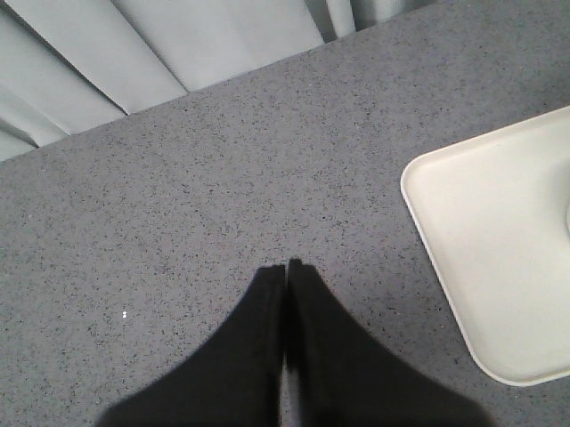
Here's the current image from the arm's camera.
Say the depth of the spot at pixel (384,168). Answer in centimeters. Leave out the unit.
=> 46.1
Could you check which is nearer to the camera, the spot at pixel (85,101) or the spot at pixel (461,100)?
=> spot at pixel (461,100)
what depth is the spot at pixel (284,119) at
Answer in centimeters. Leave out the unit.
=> 52.5
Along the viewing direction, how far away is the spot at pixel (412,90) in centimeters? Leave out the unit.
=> 49.6
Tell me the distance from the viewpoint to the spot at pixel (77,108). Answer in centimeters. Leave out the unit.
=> 56.1
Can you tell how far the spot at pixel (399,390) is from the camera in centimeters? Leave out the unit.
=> 6.4
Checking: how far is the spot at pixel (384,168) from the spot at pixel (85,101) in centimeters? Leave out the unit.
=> 37.9
